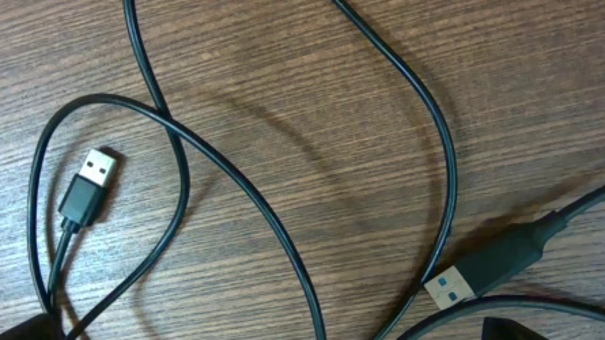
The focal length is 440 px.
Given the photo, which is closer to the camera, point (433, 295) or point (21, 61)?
point (433, 295)

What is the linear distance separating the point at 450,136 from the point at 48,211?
165mm

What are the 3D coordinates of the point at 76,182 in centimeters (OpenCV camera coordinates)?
(-9.2, 0.5, 17.3)

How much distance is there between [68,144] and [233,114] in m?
0.07

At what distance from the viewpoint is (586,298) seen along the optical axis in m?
0.16

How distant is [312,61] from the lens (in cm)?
16.9

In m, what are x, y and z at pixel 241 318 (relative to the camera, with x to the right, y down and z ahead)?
(-0.024, 0.059, 0.172)

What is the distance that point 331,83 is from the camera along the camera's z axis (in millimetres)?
168

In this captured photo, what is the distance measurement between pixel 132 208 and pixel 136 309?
0.136 ft

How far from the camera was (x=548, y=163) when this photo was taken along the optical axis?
161 mm

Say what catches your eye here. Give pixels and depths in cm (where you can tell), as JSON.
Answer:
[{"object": "USB plug", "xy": [93, 174], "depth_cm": 17.4}, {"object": "cables", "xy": [452, 185]}]

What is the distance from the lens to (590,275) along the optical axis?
160mm

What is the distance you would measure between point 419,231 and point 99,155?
12.9 cm

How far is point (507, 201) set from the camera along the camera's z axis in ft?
0.53

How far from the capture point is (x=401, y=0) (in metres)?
0.17

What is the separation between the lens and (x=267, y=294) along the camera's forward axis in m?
0.17
